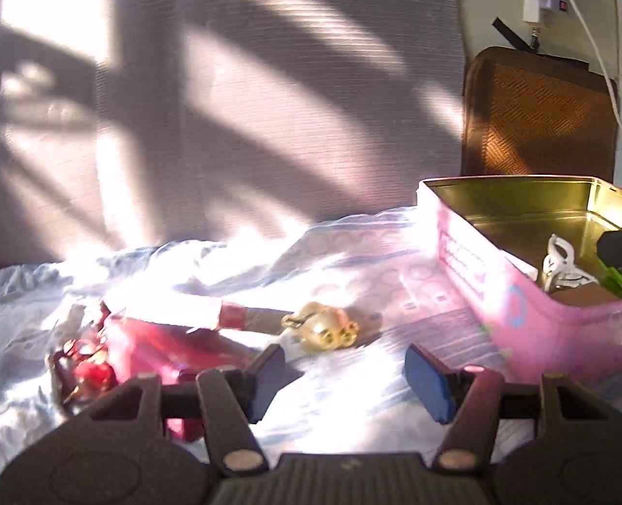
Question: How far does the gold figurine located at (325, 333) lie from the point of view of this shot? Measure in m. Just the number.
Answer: 0.248

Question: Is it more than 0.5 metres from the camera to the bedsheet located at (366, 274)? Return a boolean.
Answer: False

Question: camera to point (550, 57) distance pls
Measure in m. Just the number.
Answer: 0.402

